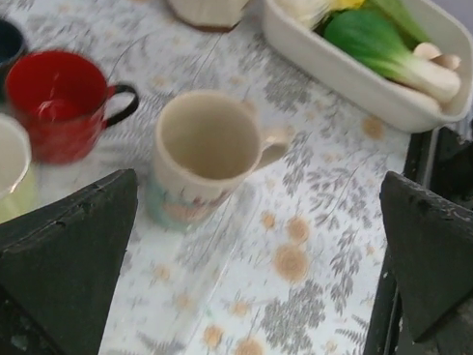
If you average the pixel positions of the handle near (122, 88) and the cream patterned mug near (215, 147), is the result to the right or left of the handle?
right
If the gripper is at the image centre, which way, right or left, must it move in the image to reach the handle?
left
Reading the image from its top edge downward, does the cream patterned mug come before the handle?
no
